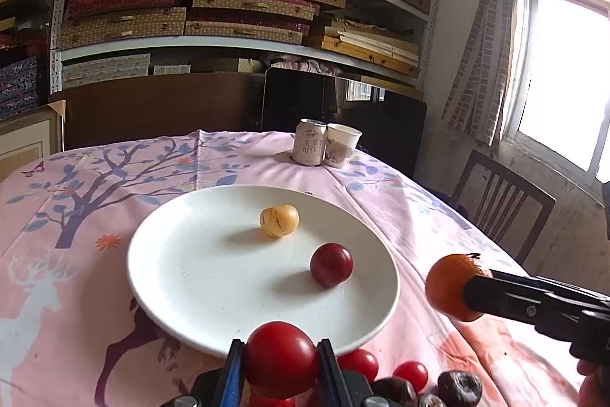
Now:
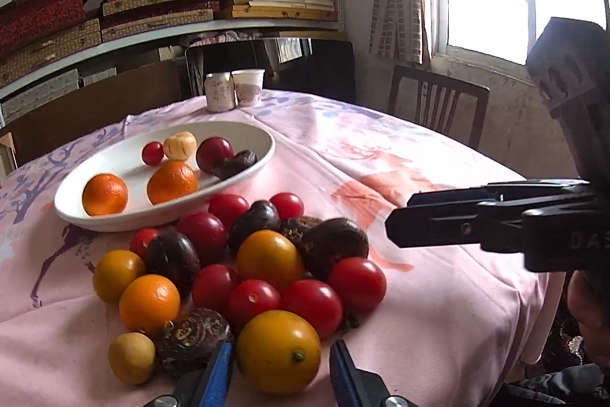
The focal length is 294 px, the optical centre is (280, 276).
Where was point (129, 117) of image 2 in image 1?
[201, 134]
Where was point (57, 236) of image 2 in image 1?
[122, 308]
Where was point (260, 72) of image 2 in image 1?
[354, 133]
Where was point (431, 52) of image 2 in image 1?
[501, 136]
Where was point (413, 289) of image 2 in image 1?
out of view
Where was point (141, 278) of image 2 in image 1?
out of view
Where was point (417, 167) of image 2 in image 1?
hidden
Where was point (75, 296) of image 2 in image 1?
out of view
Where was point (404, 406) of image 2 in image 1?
on the gripper
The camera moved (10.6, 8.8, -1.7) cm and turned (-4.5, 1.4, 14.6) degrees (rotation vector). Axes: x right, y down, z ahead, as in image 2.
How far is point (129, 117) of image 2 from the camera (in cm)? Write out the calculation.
In image 1: (201, 134)
Lens distortion: too large to triangulate
Depth by eye ≈ 62.5 cm
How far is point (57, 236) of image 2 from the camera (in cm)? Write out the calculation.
In image 1: (122, 308)
Lens distortion: too large to triangulate
Depth by eye ≈ 24.8 cm
